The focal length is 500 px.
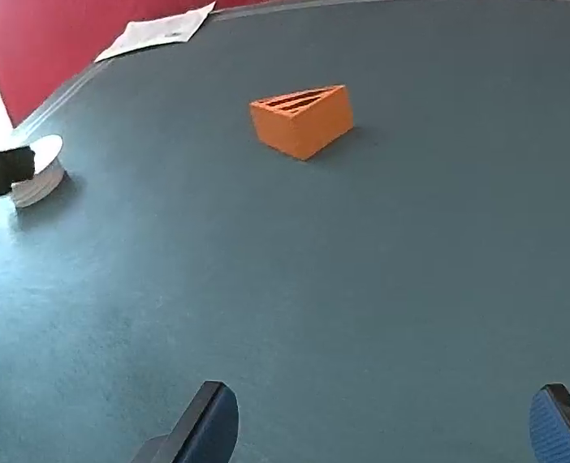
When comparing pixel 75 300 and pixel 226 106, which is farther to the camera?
pixel 226 106

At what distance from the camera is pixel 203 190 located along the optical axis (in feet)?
0.953

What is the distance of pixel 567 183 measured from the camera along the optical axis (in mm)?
218

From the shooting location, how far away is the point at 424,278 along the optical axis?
7.81 inches

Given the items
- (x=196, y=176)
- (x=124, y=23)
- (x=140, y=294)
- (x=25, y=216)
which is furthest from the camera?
(x=124, y=23)

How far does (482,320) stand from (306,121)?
150 mm

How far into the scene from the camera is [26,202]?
0.342 m

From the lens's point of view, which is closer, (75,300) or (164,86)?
(75,300)

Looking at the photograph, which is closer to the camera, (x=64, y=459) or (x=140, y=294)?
(x=64, y=459)

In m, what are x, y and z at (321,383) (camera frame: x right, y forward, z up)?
(0.012, 0.174, -0.054)

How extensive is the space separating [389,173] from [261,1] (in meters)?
0.443

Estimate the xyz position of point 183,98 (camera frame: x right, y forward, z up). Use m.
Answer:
(-0.088, 0.409, 0.111)

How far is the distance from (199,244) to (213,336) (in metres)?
0.062

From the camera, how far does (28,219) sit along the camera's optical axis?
33.0 centimetres

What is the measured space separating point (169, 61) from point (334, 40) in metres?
0.181

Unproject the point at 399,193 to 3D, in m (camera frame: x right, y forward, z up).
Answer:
(0.056, 0.244, 0.019)

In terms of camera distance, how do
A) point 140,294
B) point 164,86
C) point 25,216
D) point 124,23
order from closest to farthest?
point 140,294 → point 25,216 → point 164,86 → point 124,23

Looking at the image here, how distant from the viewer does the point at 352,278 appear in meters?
0.209

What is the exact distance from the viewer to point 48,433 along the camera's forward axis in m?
0.187

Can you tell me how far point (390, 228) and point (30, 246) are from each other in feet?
0.753

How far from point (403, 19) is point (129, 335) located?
1.230ft

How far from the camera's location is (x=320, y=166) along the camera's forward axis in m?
0.278

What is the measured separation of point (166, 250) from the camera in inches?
10.09
